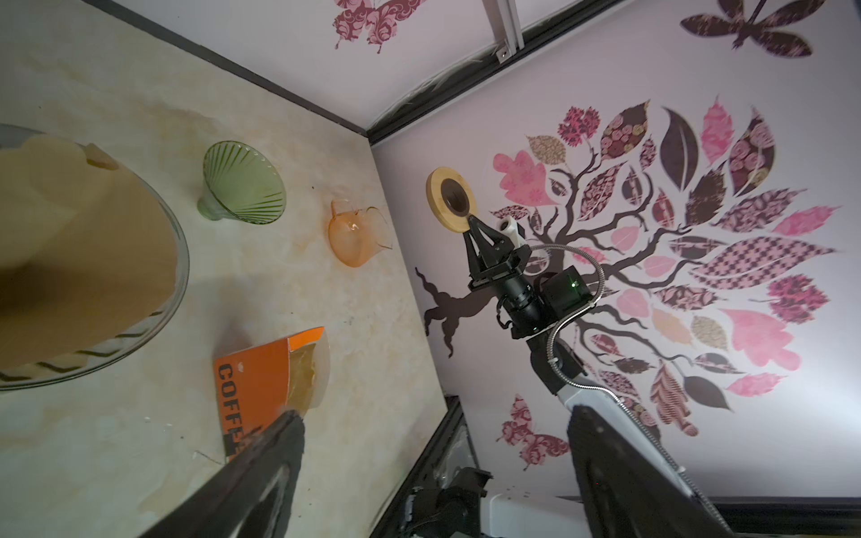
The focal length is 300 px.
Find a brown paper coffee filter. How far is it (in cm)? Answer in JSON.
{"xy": [84, 262], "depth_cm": 16.7}
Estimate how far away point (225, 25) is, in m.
0.455
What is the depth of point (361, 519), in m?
0.450
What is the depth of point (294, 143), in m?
0.554
